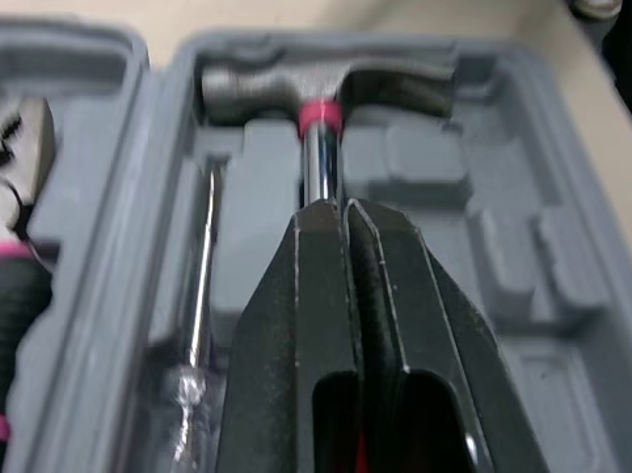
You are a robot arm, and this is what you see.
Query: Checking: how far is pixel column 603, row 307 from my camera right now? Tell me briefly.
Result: Depth: 11.9 centimeters.
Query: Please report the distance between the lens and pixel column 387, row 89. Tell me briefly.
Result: I'd estimate 16.3 centimeters.
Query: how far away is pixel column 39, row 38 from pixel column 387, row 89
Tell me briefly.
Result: Looks like 10.9 centimeters.
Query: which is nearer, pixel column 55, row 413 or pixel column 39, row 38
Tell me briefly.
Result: The nearer one is pixel column 55, row 413.
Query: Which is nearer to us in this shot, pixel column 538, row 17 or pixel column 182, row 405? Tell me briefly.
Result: Should be pixel column 182, row 405.
